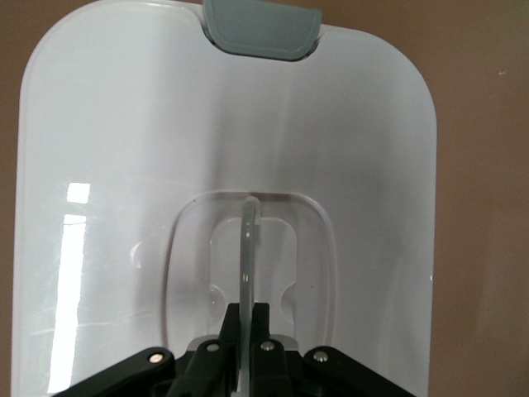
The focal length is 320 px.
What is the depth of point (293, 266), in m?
0.219
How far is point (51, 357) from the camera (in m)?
0.180
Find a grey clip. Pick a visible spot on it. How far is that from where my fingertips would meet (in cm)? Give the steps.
Where the fingertips would meet: pixel (246, 323), depth ≈ 16.4 cm
Grey clip: pixel (256, 28), depth ≈ 19.6 cm
Ahead = object depth - fingertip depth = 19.6 - 16.4 = 3.2 cm
Right of the fingertips ≈ 0.4 cm
Down from the fingertips ≈ -16.9 cm
Total distance = √(ahead² + right² + down²) = √(3.2² + 0.4² + (-16.9)²) = 17.2 cm
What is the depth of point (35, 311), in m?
0.179
